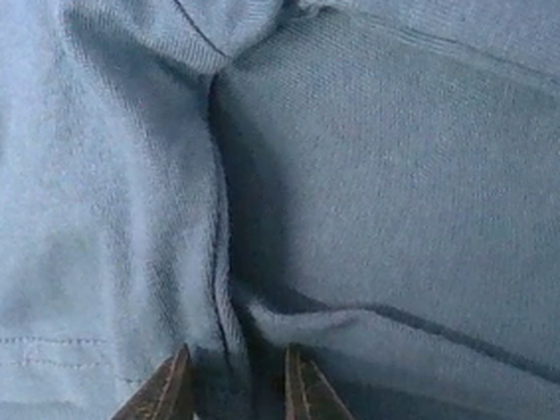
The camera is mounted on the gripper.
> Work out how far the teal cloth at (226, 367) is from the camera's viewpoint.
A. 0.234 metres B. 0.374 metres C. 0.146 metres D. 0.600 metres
C. 0.146 metres
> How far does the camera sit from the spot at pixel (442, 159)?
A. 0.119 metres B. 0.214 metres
A. 0.119 metres
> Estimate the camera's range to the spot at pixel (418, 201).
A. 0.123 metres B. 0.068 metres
A. 0.123 metres
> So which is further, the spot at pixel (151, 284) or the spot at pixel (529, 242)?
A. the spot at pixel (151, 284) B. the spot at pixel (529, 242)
A. the spot at pixel (151, 284)
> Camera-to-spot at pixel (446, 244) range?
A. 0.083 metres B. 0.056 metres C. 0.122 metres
C. 0.122 metres
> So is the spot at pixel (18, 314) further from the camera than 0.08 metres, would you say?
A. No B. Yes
B. Yes
